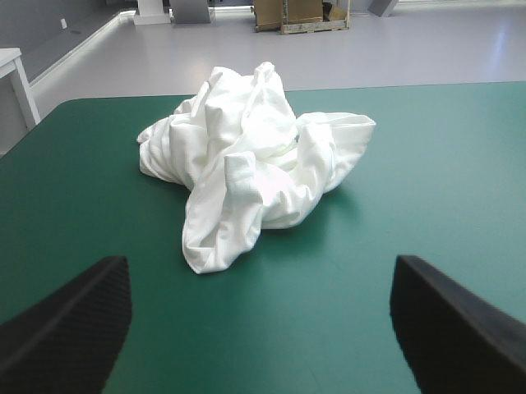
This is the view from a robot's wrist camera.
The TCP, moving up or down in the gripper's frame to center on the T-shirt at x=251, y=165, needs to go 0.03m down.
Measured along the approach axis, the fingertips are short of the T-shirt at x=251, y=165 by 0.20m.
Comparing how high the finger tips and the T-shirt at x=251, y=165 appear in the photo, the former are lower.
